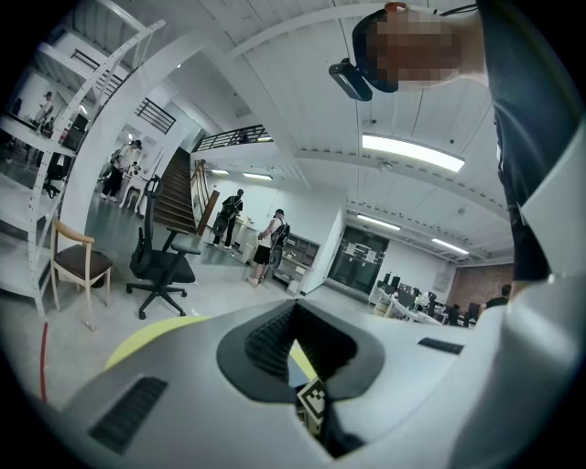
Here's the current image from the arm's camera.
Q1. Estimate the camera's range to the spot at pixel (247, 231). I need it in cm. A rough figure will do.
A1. 342 centimetres

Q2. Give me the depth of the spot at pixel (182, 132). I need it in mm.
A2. 1977 millimetres

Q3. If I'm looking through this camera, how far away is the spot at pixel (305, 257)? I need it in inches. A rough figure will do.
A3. 123 inches

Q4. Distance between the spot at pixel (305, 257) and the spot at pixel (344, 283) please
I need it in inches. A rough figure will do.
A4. 104 inches

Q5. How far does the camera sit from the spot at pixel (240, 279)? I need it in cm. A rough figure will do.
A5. 241 centimetres

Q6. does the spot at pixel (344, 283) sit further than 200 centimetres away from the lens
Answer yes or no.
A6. yes

